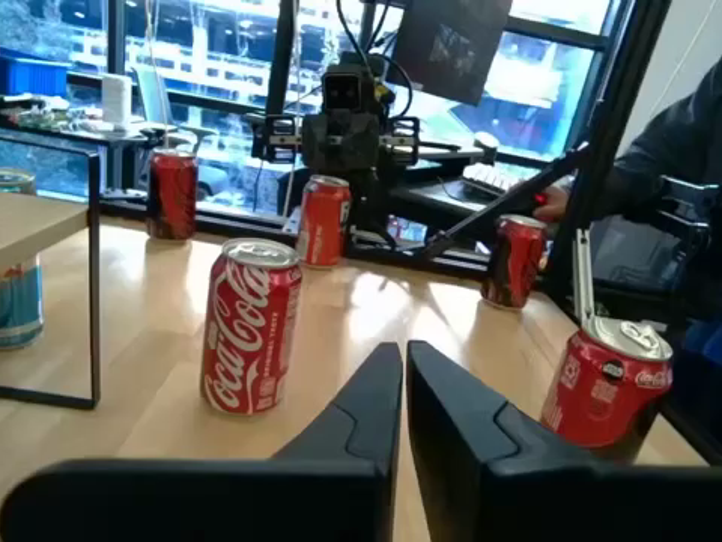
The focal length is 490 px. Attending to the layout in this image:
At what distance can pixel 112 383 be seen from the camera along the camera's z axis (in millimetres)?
371

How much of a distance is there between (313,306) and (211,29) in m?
2.78

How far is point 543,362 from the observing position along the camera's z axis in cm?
55.3

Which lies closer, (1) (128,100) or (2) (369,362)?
(2) (369,362)

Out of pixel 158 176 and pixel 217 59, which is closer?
pixel 158 176

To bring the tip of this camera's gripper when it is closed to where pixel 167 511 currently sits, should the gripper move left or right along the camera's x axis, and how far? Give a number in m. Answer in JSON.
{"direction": "left", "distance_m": 0.023}

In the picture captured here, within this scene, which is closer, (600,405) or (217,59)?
(600,405)

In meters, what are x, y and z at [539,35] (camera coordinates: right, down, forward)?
(1.151, -1.521, 3.159)

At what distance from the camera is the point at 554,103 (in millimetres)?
3479

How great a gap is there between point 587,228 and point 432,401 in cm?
76.0

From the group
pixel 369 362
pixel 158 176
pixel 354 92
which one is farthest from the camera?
pixel 158 176

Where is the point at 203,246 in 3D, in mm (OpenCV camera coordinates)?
(-224, -35, 689)

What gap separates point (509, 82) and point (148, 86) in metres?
2.32

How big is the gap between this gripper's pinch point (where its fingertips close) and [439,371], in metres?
0.02

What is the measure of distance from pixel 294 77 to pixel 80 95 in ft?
6.54

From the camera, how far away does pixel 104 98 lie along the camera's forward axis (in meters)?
2.23

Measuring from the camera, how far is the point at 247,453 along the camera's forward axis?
1.088 ft

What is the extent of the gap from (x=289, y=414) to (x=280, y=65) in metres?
1.07

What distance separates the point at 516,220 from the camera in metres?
0.66

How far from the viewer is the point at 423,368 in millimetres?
89

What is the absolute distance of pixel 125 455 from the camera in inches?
12.10

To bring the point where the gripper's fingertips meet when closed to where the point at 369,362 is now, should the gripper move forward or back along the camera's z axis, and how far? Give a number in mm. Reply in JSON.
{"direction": "back", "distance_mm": 18}

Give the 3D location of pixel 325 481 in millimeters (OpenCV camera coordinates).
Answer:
(-3, 15, 35)

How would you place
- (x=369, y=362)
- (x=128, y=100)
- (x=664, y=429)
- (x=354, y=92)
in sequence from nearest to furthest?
(x=369, y=362), (x=664, y=429), (x=354, y=92), (x=128, y=100)

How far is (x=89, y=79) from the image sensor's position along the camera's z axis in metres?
2.61

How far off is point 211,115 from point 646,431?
317.5 centimetres

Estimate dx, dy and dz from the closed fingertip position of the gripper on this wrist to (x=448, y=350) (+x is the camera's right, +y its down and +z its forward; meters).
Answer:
(0.088, 0.066, 0.425)
